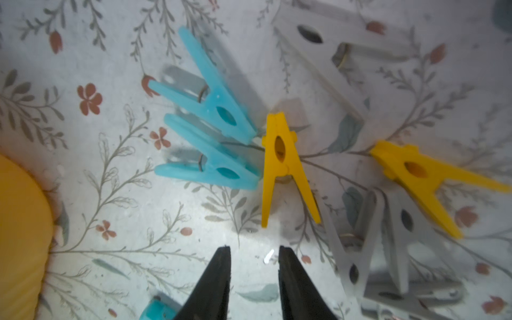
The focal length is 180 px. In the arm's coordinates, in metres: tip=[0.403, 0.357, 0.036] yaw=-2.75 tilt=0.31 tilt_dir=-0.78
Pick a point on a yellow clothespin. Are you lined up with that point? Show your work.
Yellow clothespin: pixel (413, 169)
Spot straight below the gripper: (257, 241)
Error right in the image ~ 0.071 m
Error up in the image ~ 0.047 m
Image right, in the arm's axes = (cos(yaw), sin(yaw)) = (cos(-2.75), sin(-2.75)) = (-0.924, -0.382)
Image up, in the arm's axes = (-sin(yaw), cos(yaw)) = (0.382, -0.924)
Move = error right * image right + error up * image up = 0.071 * (-0.924, -0.382) + 0.047 * (0.382, -0.924) = (-0.048, -0.071) m
New position = tip + move = (0.403, 0.357) + (-0.048, -0.071) = (0.355, 0.286) m
Distance to move = sqrt((-0.048)**2 + (-0.071)**2) = 0.086 m
Lined up (within 0.02 m)? 0.086 >= 0.02, so no
